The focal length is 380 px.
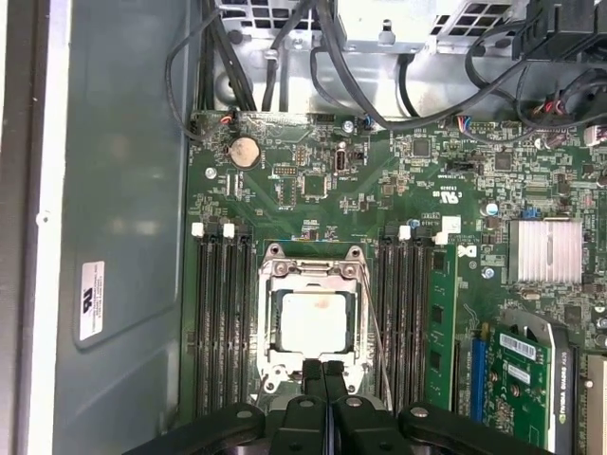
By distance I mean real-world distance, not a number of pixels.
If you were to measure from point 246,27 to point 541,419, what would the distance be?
11.95 inches

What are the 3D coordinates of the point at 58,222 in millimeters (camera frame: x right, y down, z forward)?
(-73, -3, 112)

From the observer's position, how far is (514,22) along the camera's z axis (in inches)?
9.78

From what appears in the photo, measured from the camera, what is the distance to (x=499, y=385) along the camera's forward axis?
23.0 cm

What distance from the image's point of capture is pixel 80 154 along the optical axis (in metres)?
0.14

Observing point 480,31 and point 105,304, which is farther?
point 480,31

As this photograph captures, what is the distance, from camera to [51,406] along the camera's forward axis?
11.1cm

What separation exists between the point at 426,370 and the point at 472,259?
0.08 metres

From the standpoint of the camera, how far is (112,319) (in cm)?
16.8

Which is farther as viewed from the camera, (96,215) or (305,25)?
(305,25)

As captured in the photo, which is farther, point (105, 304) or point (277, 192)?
point (277, 192)

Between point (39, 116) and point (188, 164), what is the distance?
0.496ft

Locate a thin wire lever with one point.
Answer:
(377, 332)

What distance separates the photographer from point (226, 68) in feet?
0.89

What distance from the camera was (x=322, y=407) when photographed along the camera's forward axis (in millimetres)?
111

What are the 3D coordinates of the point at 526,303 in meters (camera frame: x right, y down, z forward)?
(0.158, 0.050, 0.261)

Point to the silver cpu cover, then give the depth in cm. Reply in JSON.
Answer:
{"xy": [267, 318], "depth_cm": 25.6}

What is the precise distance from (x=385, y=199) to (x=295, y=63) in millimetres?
122

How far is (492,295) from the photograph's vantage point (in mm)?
261
